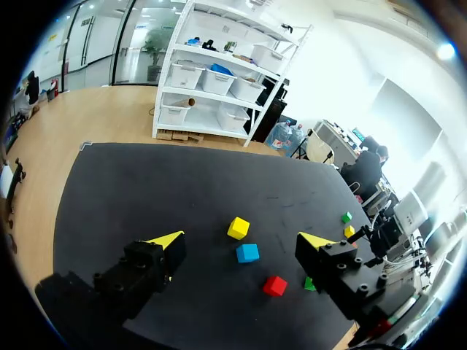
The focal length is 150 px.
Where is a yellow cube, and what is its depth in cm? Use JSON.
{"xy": [237, 231], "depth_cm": 27.1}
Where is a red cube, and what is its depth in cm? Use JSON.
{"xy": [274, 287], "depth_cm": 21.8}
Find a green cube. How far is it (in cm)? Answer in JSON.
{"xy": [347, 216], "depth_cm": 47.6}
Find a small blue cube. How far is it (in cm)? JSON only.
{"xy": [246, 251], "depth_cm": 25.0}
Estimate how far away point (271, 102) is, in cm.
166.2
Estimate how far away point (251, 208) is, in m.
0.361
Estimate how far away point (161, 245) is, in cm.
7.4
